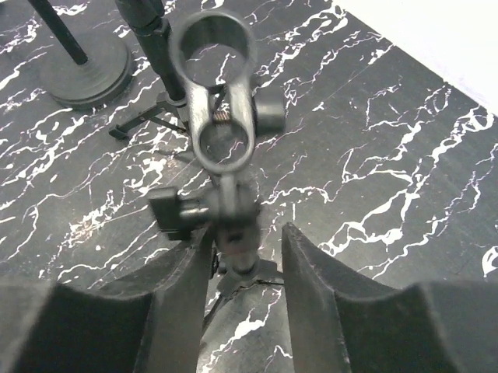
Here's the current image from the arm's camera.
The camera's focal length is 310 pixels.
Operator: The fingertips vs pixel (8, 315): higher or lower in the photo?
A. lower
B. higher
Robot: B. higher
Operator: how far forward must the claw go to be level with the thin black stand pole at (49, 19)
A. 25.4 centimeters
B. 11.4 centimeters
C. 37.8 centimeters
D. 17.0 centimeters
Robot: A. 25.4 centimeters
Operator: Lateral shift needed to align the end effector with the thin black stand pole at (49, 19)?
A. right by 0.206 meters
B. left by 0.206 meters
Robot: B. left by 0.206 meters
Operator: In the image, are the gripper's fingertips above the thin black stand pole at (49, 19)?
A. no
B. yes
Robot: A. no
